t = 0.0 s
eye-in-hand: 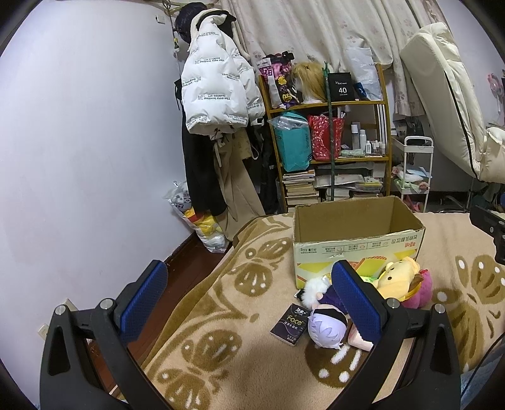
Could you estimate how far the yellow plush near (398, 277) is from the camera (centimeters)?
20.6
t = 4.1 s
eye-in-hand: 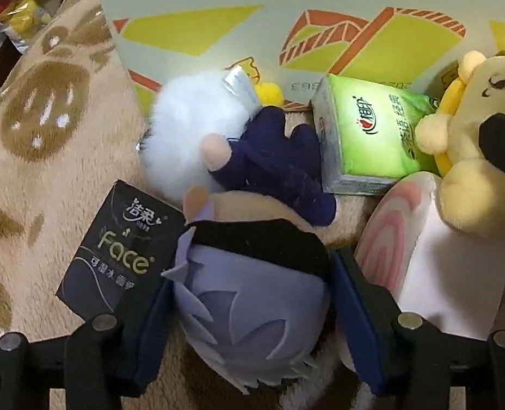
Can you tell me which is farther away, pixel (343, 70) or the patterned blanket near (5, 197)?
patterned blanket near (5, 197)
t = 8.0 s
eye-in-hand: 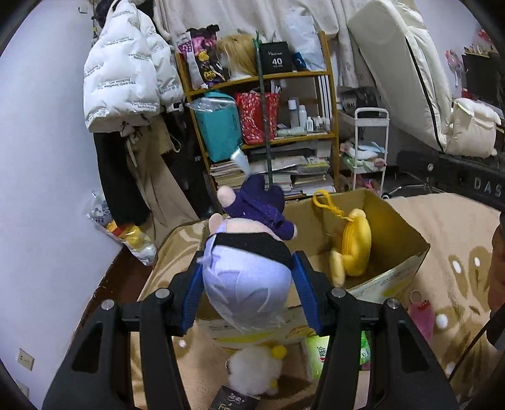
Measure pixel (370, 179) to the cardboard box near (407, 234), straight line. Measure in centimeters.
122.7
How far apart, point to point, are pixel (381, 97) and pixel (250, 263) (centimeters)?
120.0
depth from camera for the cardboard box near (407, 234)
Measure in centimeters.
17.3
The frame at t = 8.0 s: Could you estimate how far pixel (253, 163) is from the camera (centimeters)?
99.3
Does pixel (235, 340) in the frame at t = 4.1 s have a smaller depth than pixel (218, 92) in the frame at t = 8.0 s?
Yes
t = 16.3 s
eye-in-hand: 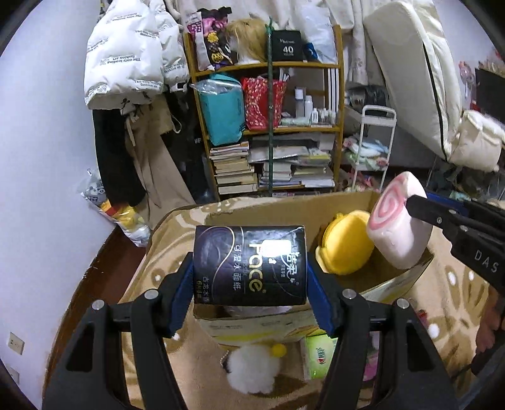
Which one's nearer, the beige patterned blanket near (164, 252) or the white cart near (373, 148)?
beige patterned blanket
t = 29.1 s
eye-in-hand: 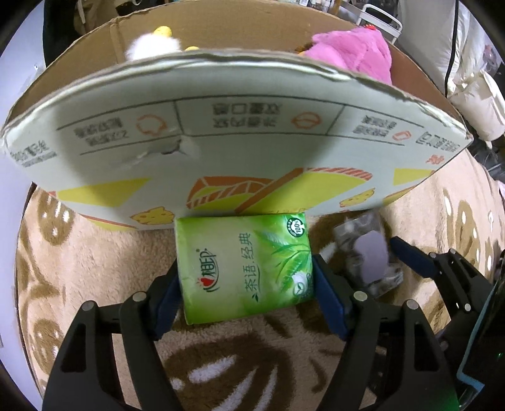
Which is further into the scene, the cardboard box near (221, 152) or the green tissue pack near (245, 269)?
green tissue pack
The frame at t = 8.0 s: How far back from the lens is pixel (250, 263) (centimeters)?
9.7
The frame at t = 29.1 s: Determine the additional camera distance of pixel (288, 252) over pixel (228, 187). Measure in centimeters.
2.1
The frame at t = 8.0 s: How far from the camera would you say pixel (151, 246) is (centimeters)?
93.3
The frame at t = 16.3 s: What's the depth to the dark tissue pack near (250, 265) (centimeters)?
10.0
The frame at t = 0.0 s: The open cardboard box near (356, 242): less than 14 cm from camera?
No
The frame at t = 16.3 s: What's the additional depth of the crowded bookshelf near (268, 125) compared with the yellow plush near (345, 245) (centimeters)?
61.5
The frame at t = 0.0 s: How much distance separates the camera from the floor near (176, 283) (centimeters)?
105.8
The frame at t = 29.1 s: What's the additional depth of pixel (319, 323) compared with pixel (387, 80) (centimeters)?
3.1
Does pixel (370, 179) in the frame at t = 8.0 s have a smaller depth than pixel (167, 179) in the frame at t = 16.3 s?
No
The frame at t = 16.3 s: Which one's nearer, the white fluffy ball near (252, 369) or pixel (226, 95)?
white fluffy ball near (252, 369)
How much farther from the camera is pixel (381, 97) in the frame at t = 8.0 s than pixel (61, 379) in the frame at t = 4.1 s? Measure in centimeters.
72.2
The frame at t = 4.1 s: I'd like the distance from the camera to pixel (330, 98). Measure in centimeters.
14.3
